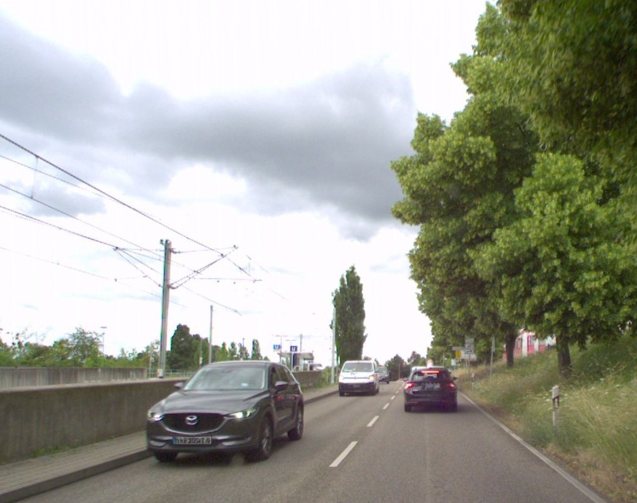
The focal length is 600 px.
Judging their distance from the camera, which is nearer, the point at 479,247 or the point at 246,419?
the point at 246,419

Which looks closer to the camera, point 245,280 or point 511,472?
point 511,472

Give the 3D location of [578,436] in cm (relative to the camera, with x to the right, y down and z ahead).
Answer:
(456, 315, 948)

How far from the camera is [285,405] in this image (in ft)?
37.8

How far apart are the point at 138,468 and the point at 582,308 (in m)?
10.6

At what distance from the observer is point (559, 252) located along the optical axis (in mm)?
15338

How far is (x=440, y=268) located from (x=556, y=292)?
4607 millimetres

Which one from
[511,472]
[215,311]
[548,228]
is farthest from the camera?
[215,311]

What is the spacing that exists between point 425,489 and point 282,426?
15.3 ft

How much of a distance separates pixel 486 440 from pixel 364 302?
52.9 metres

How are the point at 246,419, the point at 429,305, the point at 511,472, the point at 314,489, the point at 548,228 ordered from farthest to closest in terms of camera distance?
the point at 429,305 → the point at 548,228 → the point at 246,419 → the point at 511,472 → the point at 314,489

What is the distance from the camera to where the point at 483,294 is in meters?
20.3

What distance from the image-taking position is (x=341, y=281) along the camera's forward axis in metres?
64.8

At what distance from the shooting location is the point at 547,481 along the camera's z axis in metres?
6.96

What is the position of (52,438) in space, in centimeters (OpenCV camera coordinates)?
(-419, 302, 1010)

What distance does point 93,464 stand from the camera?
914cm

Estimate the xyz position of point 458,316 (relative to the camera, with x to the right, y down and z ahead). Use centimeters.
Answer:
(762, 339, 3119)

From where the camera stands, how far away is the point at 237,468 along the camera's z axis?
357 inches

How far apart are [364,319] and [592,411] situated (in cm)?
5563

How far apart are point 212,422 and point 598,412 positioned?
6.54 m

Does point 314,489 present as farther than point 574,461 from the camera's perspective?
No

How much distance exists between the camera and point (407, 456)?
9.55 meters

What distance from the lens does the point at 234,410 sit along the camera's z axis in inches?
390
